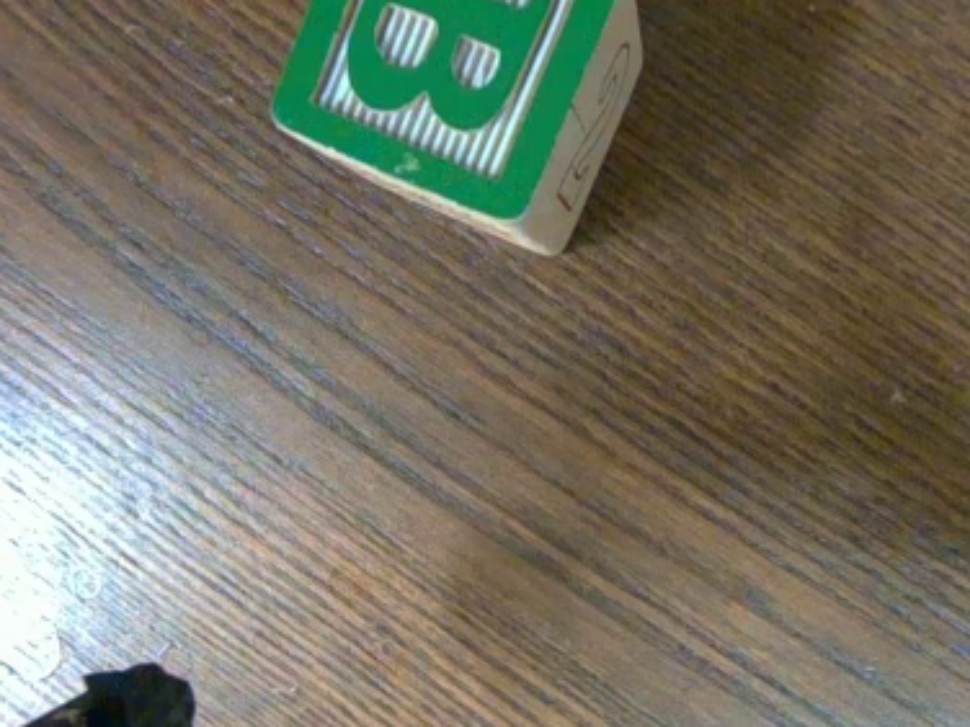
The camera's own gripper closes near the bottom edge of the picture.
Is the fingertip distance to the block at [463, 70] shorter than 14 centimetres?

yes

